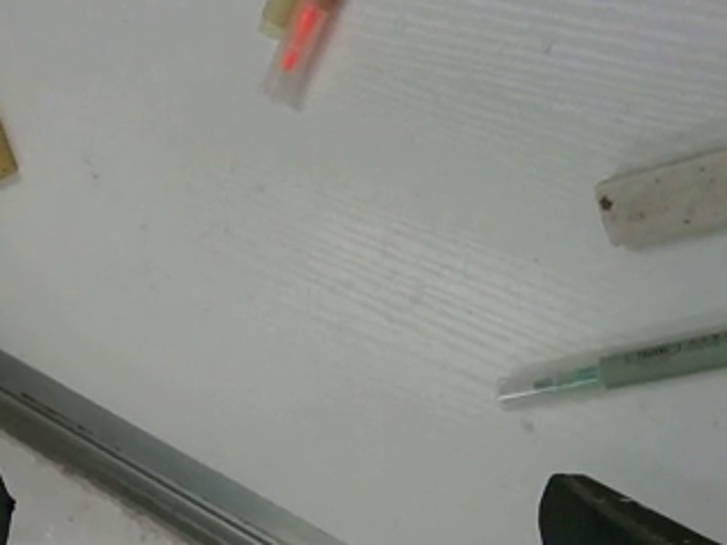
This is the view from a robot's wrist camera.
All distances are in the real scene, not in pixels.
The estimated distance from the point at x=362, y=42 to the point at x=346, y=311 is 10.1 centimeters.
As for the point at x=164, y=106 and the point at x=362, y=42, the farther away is the point at x=164, y=106.
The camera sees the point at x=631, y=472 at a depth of 31.6 centimeters.
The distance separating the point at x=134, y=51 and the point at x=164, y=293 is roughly 10.6 centimeters.
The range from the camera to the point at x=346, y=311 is 36.1 centimeters.
